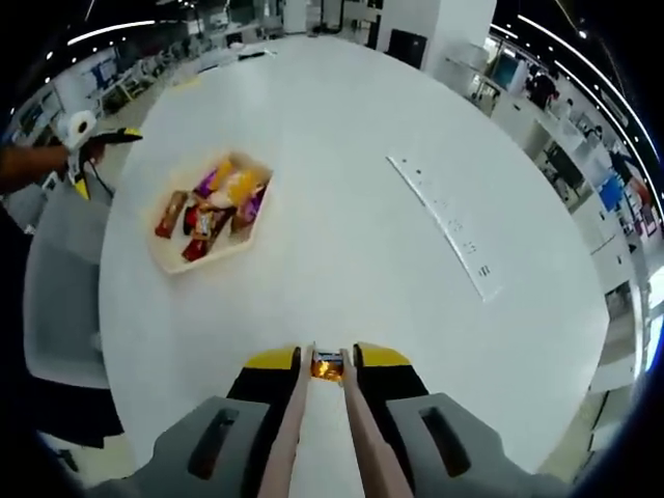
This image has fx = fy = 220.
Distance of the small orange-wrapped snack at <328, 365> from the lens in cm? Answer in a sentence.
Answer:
From the viewpoint of this photo, the small orange-wrapped snack at <328, 365> is 10 cm away.
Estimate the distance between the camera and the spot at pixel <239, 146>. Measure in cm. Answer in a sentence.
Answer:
Judging by eye, the spot at pixel <239, 146> is 36 cm from the camera.
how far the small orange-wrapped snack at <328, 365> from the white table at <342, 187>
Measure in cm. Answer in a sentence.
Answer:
As the crow flies, the small orange-wrapped snack at <328, 365> to the white table at <342, 187> is 27 cm.
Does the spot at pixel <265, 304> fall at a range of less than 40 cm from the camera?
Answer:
Yes.
